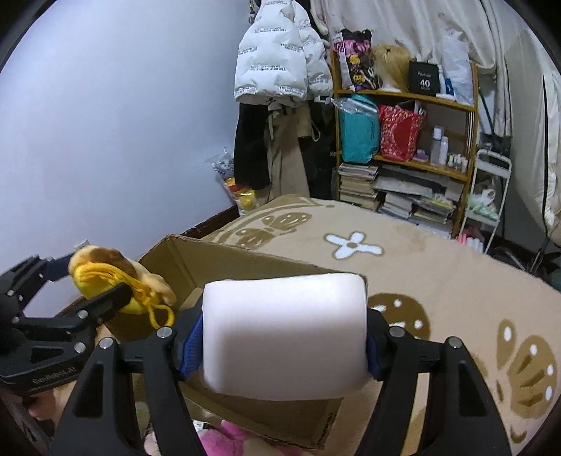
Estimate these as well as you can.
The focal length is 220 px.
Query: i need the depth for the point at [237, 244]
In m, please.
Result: 0.444
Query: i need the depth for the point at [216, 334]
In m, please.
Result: 0.081
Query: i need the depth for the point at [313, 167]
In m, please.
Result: 1.151
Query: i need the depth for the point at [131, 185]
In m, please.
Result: 0.877
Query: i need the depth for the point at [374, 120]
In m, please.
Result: 0.821
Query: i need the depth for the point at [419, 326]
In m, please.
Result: 0.225
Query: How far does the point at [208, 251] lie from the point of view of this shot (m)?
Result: 0.243
